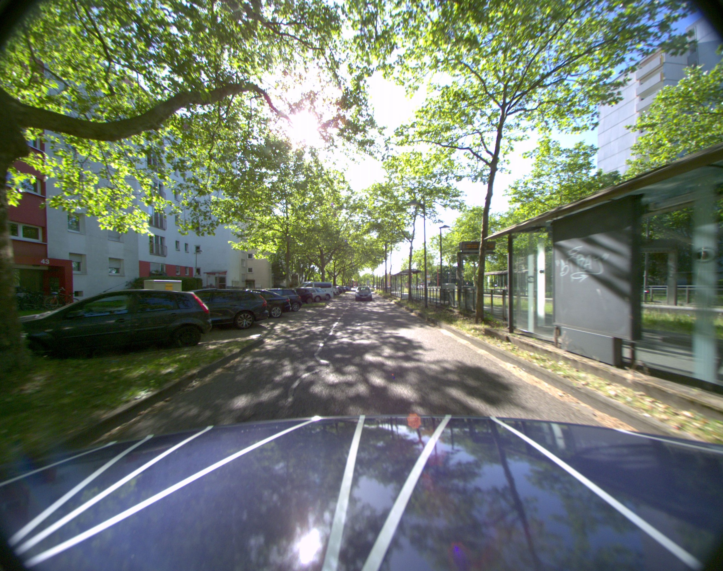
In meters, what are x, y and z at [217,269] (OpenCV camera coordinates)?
(-18.05, -2.33, 31.45)

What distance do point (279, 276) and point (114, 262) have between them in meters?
43.9

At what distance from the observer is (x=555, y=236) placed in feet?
14.5

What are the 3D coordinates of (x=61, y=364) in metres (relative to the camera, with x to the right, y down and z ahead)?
(-6.44, 1.62, 5.43)

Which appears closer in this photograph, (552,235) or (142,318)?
(552,235)

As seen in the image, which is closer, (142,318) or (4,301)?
(4,301)

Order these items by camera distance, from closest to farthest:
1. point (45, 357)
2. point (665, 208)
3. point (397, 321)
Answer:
point (665, 208) → point (45, 357) → point (397, 321)

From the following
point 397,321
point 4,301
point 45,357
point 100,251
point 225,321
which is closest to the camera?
point 4,301

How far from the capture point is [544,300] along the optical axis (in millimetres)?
5875

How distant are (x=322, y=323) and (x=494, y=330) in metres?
7.02

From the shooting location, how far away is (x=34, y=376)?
3775 mm

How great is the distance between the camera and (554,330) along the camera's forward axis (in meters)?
4.44

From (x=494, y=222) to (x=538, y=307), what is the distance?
98.0ft

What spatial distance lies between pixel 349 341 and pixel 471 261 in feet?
232

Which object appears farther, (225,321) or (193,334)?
(225,321)

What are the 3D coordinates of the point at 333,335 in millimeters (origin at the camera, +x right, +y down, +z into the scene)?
(-1018, 1633, 8791)

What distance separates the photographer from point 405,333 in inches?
340

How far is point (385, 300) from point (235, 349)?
20400 millimetres

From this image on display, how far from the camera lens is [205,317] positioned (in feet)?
21.9

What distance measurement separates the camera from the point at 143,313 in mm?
5755

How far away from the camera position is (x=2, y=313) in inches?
139

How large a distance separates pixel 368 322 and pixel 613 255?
8.94 m

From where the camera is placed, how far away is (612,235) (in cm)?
342
